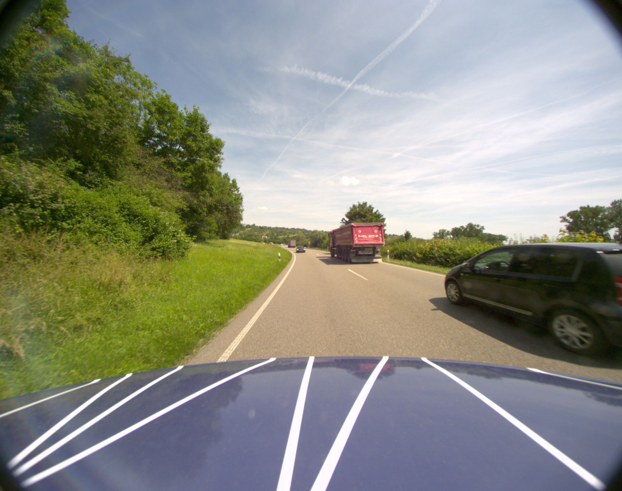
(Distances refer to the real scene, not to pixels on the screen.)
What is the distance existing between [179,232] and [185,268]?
2.51 meters

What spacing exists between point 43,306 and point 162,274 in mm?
3688

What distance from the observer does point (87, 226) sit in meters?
6.13

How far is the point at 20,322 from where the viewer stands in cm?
323

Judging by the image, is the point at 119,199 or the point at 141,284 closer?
the point at 141,284

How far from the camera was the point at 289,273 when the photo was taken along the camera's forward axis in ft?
43.5

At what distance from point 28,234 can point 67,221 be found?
101 cm

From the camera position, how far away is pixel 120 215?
8.17 m

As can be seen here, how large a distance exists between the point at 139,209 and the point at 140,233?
3.14 ft

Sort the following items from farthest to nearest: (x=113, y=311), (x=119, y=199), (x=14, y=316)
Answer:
1. (x=119, y=199)
2. (x=113, y=311)
3. (x=14, y=316)

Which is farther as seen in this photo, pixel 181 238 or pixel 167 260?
pixel 181 238

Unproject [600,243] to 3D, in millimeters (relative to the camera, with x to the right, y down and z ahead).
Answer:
(9533, -156, 7236)

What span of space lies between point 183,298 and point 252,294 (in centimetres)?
196

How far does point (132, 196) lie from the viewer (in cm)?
1045

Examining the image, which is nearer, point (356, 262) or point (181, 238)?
point (181, 238)

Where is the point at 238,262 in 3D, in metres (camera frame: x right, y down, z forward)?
(-5.42, 1.04, 16.01)

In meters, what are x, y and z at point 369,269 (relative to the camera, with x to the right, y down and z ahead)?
(3.78, 1.39, 14.35)

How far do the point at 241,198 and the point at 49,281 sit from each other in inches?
2150

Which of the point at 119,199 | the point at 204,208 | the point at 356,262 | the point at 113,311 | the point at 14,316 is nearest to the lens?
the point at 14,316

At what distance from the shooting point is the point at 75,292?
14.9 feet

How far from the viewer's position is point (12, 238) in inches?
185

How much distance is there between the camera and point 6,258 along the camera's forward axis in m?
4.40

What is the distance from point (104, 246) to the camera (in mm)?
6826
